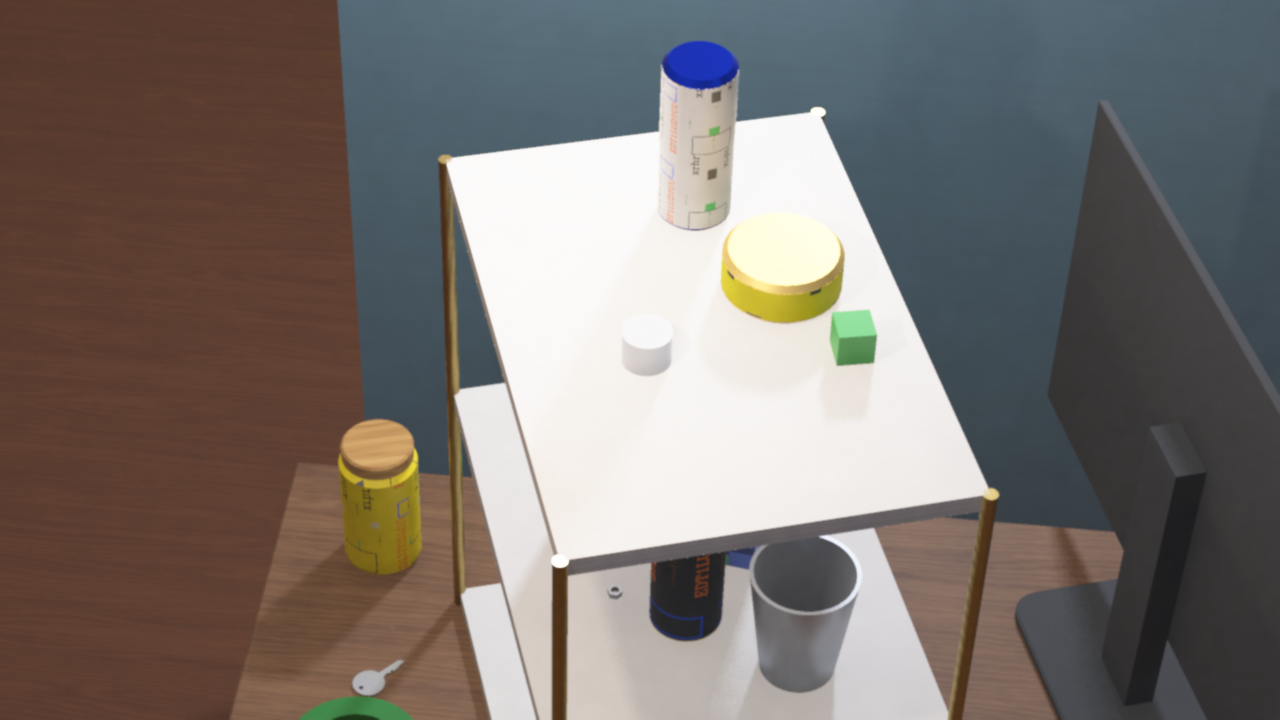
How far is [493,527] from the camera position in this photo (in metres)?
2.035

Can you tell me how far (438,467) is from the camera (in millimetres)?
2911

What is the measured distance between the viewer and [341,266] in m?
3.665

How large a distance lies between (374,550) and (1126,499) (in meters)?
0.633

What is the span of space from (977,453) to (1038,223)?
1.039 ft

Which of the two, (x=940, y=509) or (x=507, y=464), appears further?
(x=507, y=464)

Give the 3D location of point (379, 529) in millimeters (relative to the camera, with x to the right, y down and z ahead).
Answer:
(-220, 143, 2287)

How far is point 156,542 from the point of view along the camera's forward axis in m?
3.287

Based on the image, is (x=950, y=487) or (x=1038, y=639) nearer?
(x=950, y=487)

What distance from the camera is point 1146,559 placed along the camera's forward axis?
2134 millimetres

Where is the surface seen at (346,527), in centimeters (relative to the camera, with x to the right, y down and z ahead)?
(-25.0, 14.3, 230.9)

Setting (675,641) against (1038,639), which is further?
(1038,639)

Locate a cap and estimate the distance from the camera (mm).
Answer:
(646, 345), 1802 mm

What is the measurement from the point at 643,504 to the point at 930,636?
2.073 feet

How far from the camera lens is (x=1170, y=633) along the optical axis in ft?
7.148

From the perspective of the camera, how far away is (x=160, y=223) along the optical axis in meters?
3.722

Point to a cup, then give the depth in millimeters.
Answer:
[803, 587], 1933 millimeters

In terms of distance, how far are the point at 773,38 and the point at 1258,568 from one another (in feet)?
2.453

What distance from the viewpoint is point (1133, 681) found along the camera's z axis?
2211 millimetres
